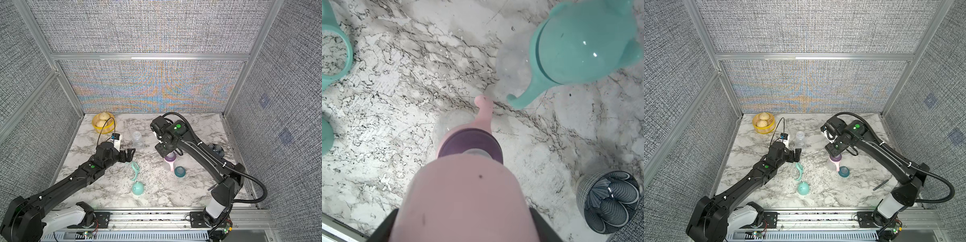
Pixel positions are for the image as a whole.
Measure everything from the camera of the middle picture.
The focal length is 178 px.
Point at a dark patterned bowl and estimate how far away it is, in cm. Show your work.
Pixel: (606, 201)
Edge pixels: (577, 207), (640, 196)
Apparent size = sqrt((640 - 577)^2 + (207 - 196)^2) = 64 px
Physical size: about 11.9 cm
Distance from the camera = focal length * physical size / apparent size = 178 * 11.9 / 64 = 33.1 cm
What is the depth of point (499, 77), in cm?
31.3
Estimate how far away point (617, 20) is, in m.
0.130
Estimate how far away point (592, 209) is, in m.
0.355
